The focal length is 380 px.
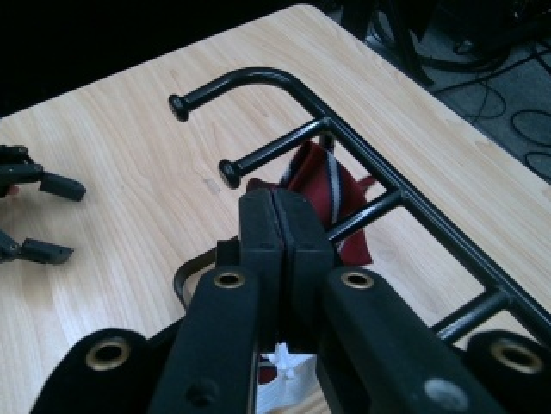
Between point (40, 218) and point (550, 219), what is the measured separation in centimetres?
47.6

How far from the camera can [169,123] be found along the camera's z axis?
42.0 cm

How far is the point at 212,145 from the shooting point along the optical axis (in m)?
0.402

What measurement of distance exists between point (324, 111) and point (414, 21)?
1362 mm

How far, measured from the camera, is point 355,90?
1.464ft

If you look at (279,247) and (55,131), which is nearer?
(279,247)

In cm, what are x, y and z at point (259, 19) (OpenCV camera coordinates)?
(-2.4, -26.4, 52.6)

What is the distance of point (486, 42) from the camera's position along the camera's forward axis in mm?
1355

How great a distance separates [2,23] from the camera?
23.92 inches

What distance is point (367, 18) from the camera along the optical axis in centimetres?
134.6

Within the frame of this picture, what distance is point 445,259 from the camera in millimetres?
333

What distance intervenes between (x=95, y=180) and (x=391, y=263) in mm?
300

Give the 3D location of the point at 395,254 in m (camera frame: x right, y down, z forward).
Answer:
(0.103, 0.041, 0.335)

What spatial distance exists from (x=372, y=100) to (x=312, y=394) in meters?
0.316

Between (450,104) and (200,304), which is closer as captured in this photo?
(200,304)

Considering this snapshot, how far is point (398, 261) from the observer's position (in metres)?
0.331

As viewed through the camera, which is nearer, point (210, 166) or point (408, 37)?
point (210, 166)

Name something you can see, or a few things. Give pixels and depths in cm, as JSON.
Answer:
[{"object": "pegged top rail", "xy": [369, 159], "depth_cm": 14.9}]
